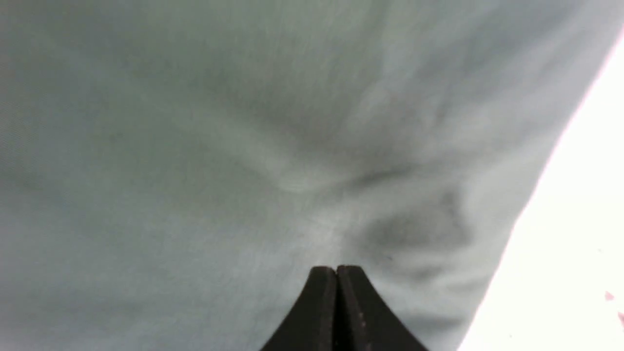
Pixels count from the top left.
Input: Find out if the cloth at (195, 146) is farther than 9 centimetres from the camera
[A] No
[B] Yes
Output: [B]
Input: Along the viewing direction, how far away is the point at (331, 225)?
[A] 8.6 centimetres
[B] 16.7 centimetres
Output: [B]
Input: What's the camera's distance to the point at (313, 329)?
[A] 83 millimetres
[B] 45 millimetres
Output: [A]
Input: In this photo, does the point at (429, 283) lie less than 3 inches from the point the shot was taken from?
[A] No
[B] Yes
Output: [A]
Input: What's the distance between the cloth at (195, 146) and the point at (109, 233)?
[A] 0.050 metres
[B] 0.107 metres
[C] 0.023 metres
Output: [A]
